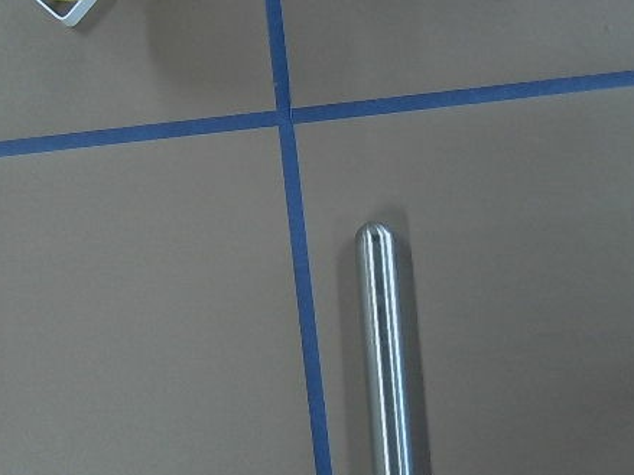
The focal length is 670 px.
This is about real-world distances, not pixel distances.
Could you work out the distance between pixel 140,132 and pixel 80,266? No need to be exact. 9 cm.
camera to pixel 80,266 distance pls
No need to be exact. 42 cm.
Tell me the distance from the viewpoint to pixel 140,132. No need to be exact. 42 cm.
Give me the direct distance from pixel 204,110 to pixel 58,254. No need to be exact. 13 cm.
Say the depth of pixel 278,374. No need to be exact. 42 cm.
